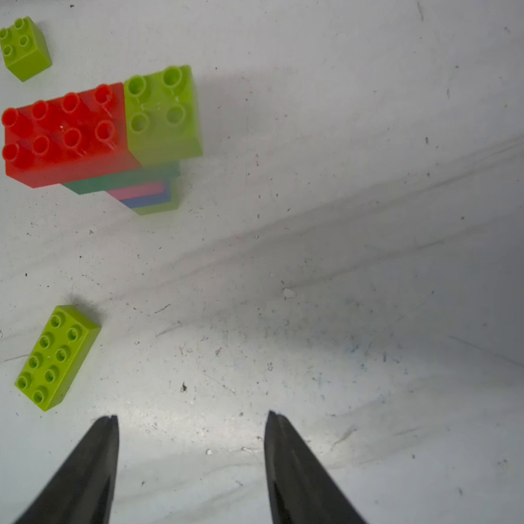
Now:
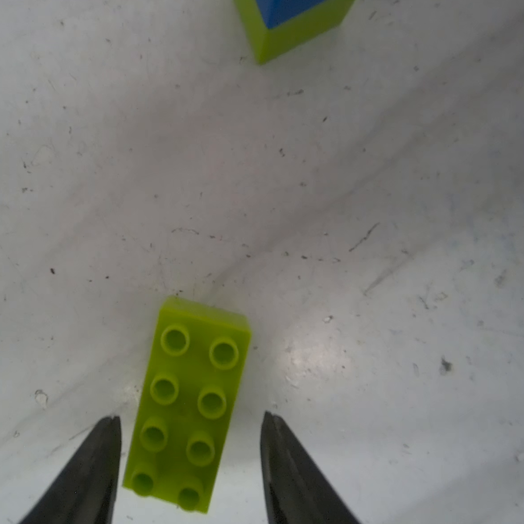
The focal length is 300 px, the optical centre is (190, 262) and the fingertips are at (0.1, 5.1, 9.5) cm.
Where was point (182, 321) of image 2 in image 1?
[60, 314]
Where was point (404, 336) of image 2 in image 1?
[169, 365]
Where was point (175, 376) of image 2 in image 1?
[51, 338]
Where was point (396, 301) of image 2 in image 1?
[169, 345]
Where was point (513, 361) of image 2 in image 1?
[215, 397]
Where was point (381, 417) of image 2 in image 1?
[148, 403]
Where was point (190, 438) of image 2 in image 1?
[46, 369]
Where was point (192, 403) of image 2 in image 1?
[52, 352]
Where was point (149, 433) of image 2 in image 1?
[32, 359]
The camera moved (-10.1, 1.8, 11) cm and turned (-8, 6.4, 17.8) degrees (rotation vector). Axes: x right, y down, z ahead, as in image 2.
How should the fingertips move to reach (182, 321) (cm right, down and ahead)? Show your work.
Match in image 1: (60, 314)
Lens distortion: small
Without the rotation = (60, 314) rotated by (8, -6.4, -17.8) degrees = (39, 317)
Disparity in x = 39 - 182 = -143 px
Pixels from centre = 39 - 190 = -151 px
Depth = (focal length · move right - pixels from centre · move ahead) / disparity = (300 · (-10.1) - (-151) · 11) / (-143) = (-3030 - (-1661)) / (-143) = -1369 / (-143) = 9.6 cm
Right of the camera = (x - centre x) · depth / focal length = (182 - 190) · 9.6 / 300 = -0.3 cm
Down from the camera = (y - centre y) · depth / focal length = (321 - 262) · 9.6 / 300 = 1.9 cm
From the fingertips = (right, down, depth) - fingertips = (-0.3, 1.9, 9.6) - (0.1, 5.1, 9.5) = (-0.4, -3.2, 0.1) cm
Between the fingers? no
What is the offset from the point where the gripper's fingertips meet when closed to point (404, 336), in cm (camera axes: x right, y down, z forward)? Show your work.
Match in image 1: (169, 365)
Lens distortion: small
Without the rotation = (169, 365) rotated by (8, -6.4, -17.8) degrees = (162, 328)
Disparity in x = 162 - 404 = -242 px
Pixels from centre = 162 - 190 = -28 px
Depth = (focal length · move right - pixels from centre · move ahead) / disparity = (300 · (-10.1) - (-28) · 11) / (-242) = (-3030 - (-308)) / (-242) = -2722 / (-242) = 11.2 cm
Right of the camera ≈ 8.0 cm
Down from the camera ≈ 2.6 cm
From the fingertips = (right, down, depth) - fingertips = (8.0, 2.6, 11.2) - (0.1, 5.1, 9.5) = (7.9, -2.5, 1.7) cm
Between the fingers? no
